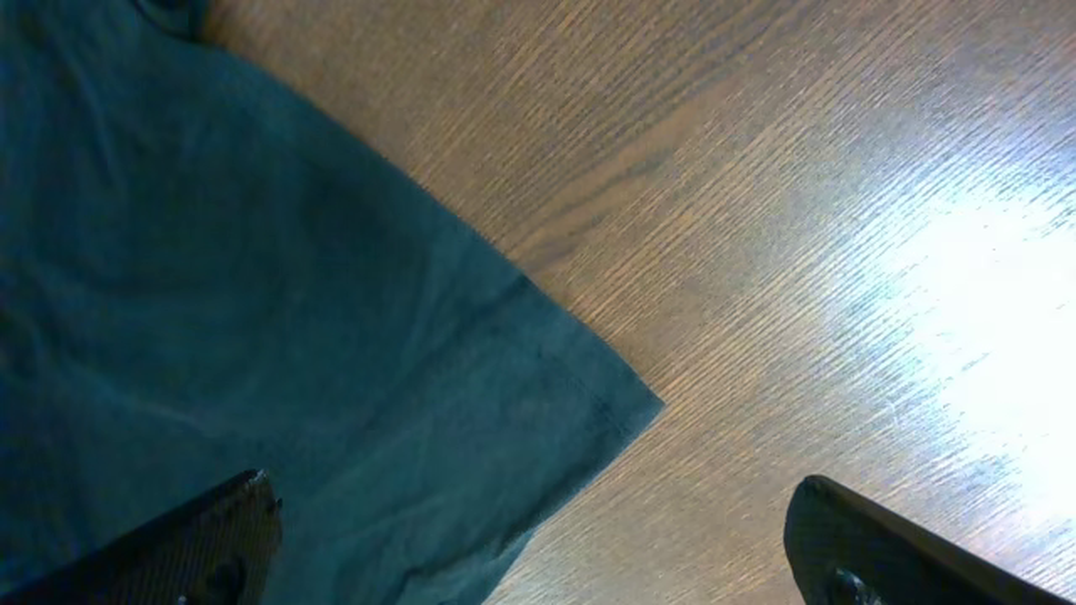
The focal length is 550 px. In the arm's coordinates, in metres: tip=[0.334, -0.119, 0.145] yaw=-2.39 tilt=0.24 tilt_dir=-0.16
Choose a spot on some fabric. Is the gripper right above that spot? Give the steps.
Fabric: pixel (266, 320)
Going straight down, the gripper lands at: (586, 297)
Offset right in the picture ≈ -0.159 m
Offset up in the picture ≈ -0.019 m
Picture right, in the arm's axes = (cos(yaw), sin(yaw)) = (cos(-2.39), sin(-2.39)) = (-0.731, -0.683)
Picture up, in the arm's axes = (-sin(yaw), cos(yaw)) = (0.683, -0.731)
Move = offset right * picture right + offset up * picture up = -0.159 * (-0.731, -0.683) + (-0.019) * (0.683, -0.731) = (0.103, 0.122) m
New position = tip + move = (0.334, -0.119) + (0.103, 0.122) = (0.437, 0.003) m
Distance to move = sqrt(0.103^2 + 0.122^2) = 0.160 m
Lined up (within 0.02 m)? 0.160 >= 0.02, so no
